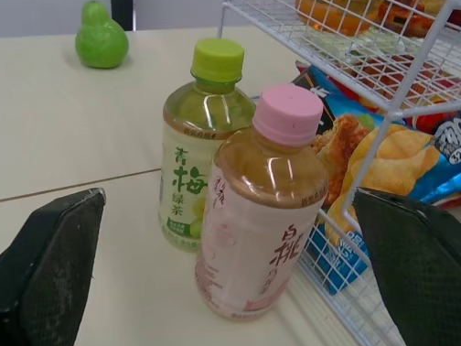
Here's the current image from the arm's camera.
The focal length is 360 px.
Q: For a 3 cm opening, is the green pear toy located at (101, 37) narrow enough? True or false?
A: false
